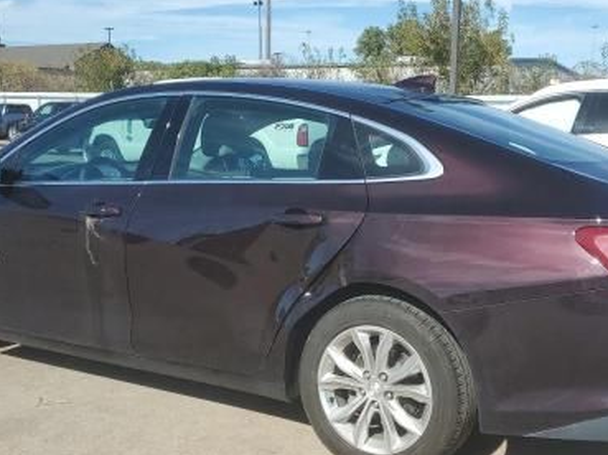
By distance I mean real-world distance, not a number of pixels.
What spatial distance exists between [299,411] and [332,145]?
4.52 ft

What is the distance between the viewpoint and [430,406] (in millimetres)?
3517

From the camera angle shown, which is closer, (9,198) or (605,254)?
(605,254)

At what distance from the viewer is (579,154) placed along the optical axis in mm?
3964

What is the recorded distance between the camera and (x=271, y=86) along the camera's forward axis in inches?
167

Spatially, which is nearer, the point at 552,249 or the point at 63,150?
the point at 552,249

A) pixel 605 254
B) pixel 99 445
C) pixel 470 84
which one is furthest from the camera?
pixel 470 84

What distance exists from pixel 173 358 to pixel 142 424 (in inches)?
14.4

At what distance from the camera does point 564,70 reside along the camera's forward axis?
2898 cm

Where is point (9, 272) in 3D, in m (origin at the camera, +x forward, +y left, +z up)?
(4.80, 1.52, -0.24)

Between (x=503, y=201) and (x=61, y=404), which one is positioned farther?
(x=61, y=404)

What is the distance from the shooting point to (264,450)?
399 centimetres

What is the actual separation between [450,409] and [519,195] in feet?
2.80

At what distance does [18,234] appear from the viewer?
15.5ft

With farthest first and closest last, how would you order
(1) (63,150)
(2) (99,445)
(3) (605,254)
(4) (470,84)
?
(4) (470,84) → (1) (63,150) → (2) (99,445) → (3) (605,254)

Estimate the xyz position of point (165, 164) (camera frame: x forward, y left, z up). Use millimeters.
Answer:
(4338, 645, 294)

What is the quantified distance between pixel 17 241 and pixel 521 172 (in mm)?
2627

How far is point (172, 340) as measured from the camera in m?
4.22

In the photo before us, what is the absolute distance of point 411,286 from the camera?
3.51m

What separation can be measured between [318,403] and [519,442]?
98 cm

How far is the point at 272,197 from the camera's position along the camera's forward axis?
394cm

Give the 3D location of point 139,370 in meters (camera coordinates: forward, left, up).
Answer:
(4.66, 0.83, -0.72)

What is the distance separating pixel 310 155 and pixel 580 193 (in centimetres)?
118
